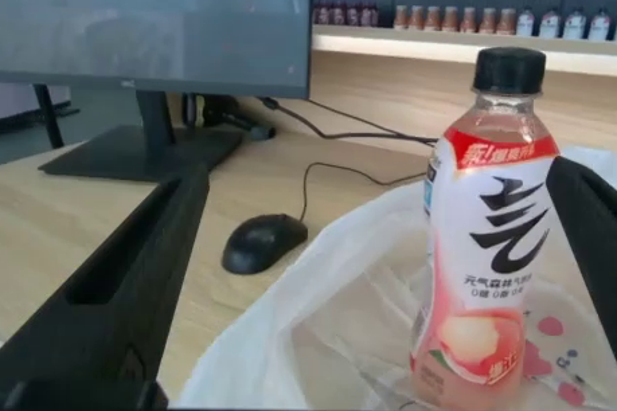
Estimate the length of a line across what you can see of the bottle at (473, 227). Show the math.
True span ≈ 5.2 cm
Edge pixels: (429, 224), (546, 234)
Span in the image = √((546 − 429)² + (234 − 224)²) = 117 px
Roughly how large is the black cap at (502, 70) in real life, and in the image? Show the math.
True span ≈ 2.6 cm
Edge pixels: (476, 70), (543, 70)
Span in the image = 543 − 476 = 67 px
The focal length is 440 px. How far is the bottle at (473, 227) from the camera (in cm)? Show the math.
Depth = focal length × true span / span in the image = 440 × 5.2 / 117 = 19.6 cm
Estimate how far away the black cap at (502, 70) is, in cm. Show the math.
Depth = focal length × true span / span in the image = 440 × 2.6 / 67 = 17.1 cm
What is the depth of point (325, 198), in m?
0.52
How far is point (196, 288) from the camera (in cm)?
37.2
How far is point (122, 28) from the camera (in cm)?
56.0
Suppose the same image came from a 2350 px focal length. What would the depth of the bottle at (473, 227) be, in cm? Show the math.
Depth = focal length × true span / span in the image = 2350 × 5.2 / 117 = 104.4 cm
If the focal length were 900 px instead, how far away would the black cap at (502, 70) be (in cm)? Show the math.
Depth = focal length × true span / span in the image = 900 × 2.6 / 67 = 34.9 cm
